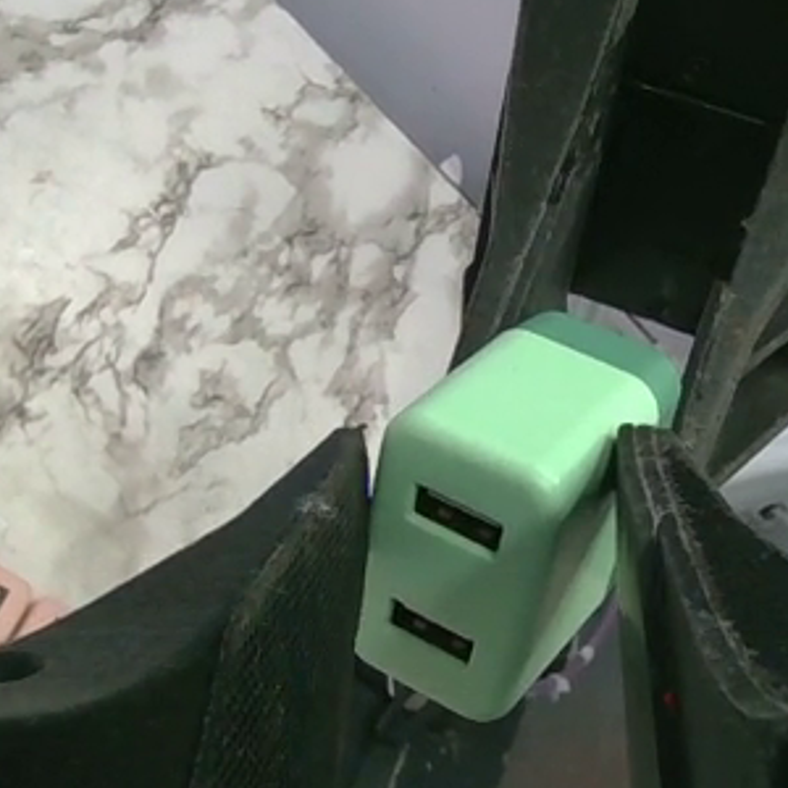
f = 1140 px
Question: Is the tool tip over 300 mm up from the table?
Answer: yes

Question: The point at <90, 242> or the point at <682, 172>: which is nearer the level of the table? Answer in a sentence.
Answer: The one that's lower is the point at <90, 242>.

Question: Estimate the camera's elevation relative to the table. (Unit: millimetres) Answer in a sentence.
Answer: The camera is 481 mm above the table.

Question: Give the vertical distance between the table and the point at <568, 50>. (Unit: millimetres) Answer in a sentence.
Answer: The point at <568, 50> is 391 mm above the table.

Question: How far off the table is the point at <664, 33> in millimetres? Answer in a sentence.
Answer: Measured up from the table, the point at <664, 33> is at 396 mm.

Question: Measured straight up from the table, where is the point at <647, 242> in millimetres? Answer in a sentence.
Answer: Relative to the table, the height of the point at <647, 242> is 368 mm.

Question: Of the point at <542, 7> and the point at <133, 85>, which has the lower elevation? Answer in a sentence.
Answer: Of the point at <542, 7> and the point at <133, 85>, the point at <133, 85> is lower.

